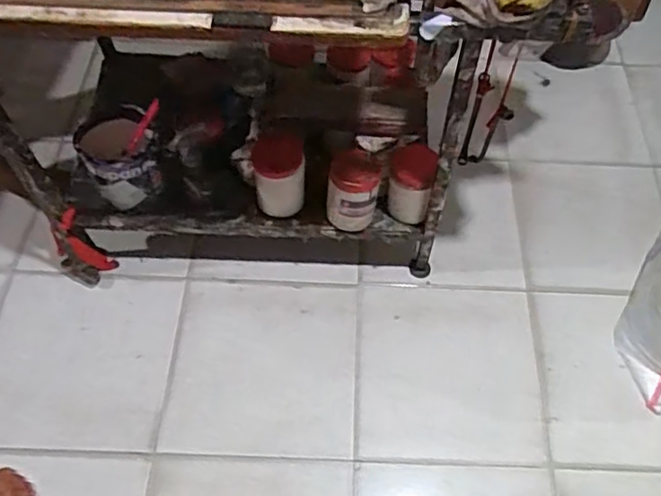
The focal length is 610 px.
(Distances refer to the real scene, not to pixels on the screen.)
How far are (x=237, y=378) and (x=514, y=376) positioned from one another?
607 mm

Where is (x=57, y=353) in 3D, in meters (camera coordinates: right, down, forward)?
(-0.609, 0.235, 1.382)

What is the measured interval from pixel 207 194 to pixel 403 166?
437 mm

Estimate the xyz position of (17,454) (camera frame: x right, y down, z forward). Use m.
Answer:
(-0.628, 0.414, 1.247)

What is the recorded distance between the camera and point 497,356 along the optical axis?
1359mm

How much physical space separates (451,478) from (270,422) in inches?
15.09

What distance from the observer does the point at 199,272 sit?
4.857 ft

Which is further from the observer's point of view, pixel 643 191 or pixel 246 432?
pixel 643 191

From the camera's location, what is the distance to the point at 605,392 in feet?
4.327

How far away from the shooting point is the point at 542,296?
1447 millimetres

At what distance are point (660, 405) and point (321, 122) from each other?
3.138ft

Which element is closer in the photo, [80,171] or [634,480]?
[634,480]

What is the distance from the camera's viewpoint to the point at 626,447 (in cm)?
125.2

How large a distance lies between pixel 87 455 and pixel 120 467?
0.076 meters

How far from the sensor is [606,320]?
4.584 feet

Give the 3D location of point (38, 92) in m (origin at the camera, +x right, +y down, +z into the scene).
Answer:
(-0.833, -0.444, 1.768)

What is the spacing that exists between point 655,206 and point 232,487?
4.103ft

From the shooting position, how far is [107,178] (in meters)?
1.265

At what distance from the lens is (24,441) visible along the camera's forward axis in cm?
126.4

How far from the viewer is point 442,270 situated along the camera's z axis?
4.883 feet

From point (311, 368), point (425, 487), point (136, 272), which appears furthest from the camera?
point (136, 272)

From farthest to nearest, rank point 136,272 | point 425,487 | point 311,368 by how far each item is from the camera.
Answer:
1. point 136,272
2. point 311,368
3. point 425,487
